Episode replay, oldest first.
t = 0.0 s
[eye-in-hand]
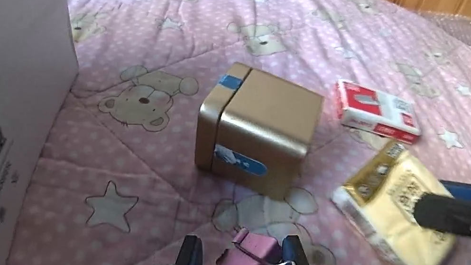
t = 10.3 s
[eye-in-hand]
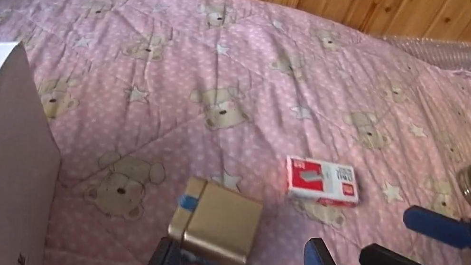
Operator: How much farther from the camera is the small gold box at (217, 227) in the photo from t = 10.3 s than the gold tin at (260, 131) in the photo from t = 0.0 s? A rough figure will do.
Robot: 0.05 m
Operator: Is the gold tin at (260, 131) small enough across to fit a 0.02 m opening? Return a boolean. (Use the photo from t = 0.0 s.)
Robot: false
